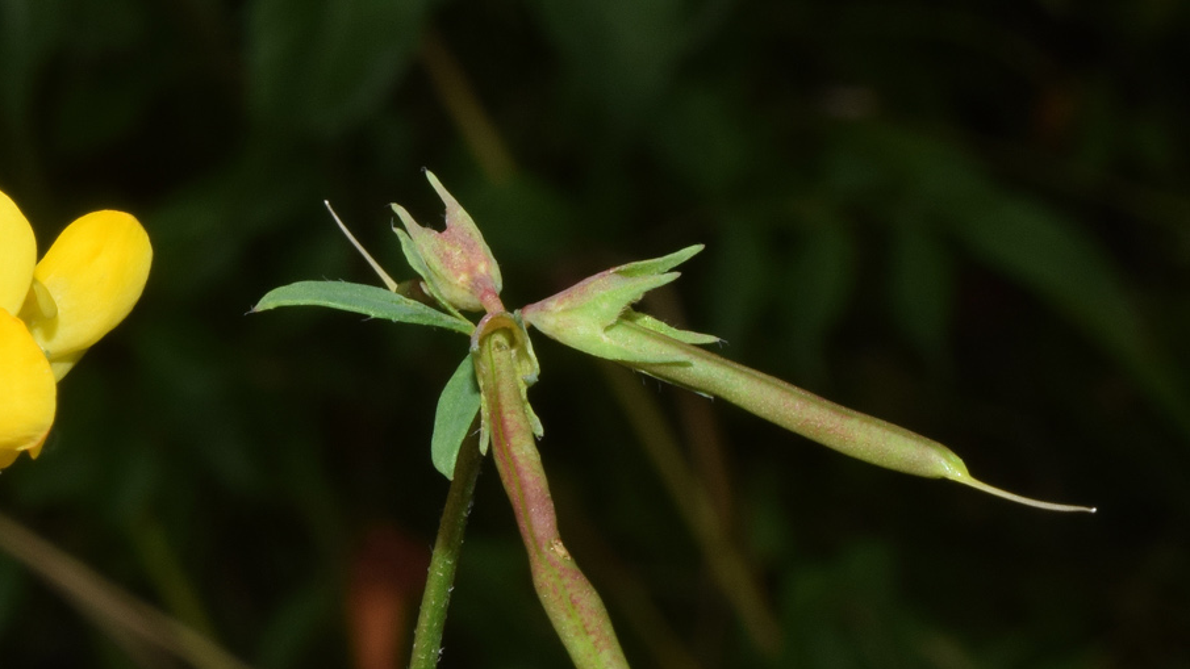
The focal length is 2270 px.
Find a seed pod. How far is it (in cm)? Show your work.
Pixel: (771, 400)
Opposite edges: (539, 316), (1086, 510)
Size in pixels = sqrt((1086 - 539)**2 + (510 - 316)**2) = 580 px
Actual size ~ 2.3 cm
Distance from the camera = focal length * actual size / size in pixels = 2270 * 2.3 / 580 = 9.0 cm
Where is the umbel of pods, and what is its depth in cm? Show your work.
Pixel: (516, 419)
Opposite edges: (333, 216), (1090, 510)
Size in pixels = sqrt((1090 - 333)**2 + (510 - 216)**2) = 812 px
Actual size ~ 3.3 cm
Distance from the camera = focal length * actual size / size in pixels = 2270 * 3.3 / 812 = 9.2 cm
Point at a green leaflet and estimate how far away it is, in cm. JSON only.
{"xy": [360, 304], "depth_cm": 9.8}
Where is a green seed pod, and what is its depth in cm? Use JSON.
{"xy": [547, 544], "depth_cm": 8.8}
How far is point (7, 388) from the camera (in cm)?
10.0
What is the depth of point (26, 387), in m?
0.10
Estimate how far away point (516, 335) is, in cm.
9.3
